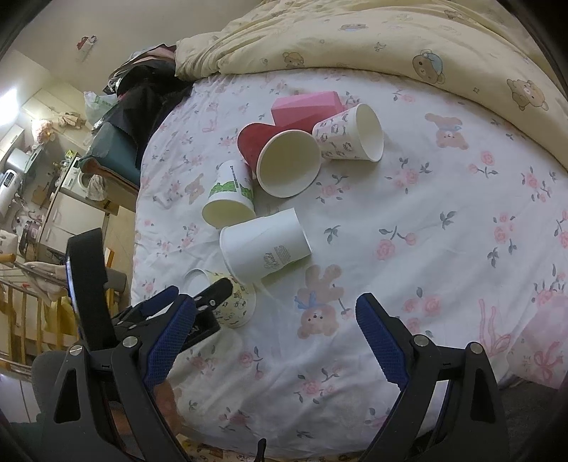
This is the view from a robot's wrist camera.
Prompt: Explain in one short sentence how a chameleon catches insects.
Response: A chameleon catches insects by shooting out its long, sticky tongue.

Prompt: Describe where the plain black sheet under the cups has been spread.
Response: The sheet under the cups isn't plain black; it is white with a pattern of pink flowers and bears.

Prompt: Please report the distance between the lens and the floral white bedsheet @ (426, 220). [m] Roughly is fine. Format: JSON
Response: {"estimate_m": 0.18}

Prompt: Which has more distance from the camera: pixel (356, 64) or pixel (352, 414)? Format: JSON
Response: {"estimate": "pixel (356, 64)"}

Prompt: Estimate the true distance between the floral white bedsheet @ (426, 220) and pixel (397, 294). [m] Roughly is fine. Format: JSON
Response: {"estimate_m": 0.08}

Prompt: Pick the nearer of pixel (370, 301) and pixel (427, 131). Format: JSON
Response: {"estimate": "pixel (370, 301)"}

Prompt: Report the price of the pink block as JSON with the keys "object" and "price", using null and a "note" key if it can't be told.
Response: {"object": "pink block", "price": null, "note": "The price can't be told from the photo."}

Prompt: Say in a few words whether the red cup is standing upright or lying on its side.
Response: Lying on its side

